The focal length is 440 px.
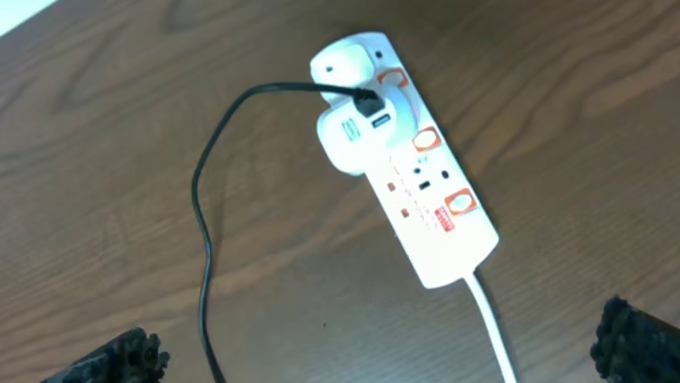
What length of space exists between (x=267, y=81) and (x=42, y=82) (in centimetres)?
24.2

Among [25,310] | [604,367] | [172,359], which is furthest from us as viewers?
[25,310]

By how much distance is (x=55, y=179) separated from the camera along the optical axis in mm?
437

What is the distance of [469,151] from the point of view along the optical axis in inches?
13.63

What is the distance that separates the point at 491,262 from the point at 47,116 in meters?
0.440

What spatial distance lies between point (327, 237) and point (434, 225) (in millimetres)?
91

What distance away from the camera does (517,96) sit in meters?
0.343

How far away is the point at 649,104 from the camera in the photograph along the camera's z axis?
0.319m

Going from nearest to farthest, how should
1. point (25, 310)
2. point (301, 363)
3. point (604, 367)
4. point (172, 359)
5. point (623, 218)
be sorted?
point (604, 367) → point (623, 218) → point (301, 363) → point (172, 359) → point (25, 310)

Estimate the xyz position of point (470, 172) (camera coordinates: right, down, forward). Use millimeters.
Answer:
(103, -15, 344)

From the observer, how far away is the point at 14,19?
464mm

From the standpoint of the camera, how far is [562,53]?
33.8 centimetres

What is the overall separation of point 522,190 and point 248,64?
25.8 cm

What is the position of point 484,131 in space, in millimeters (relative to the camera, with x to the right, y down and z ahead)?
(115, -47, 345)

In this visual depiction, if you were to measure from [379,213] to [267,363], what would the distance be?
154 millimetres

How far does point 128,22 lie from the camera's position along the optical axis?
43.6cm

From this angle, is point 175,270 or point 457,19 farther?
point 175,270

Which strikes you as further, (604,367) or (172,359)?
(172,359)

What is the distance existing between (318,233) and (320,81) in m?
0.124

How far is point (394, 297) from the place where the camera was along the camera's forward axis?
348 mm

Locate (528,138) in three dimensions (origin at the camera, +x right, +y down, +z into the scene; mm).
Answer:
(146, -41, 337)

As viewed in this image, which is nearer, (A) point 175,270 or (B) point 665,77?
(B) point 665,77

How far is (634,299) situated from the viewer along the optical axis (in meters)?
0.306
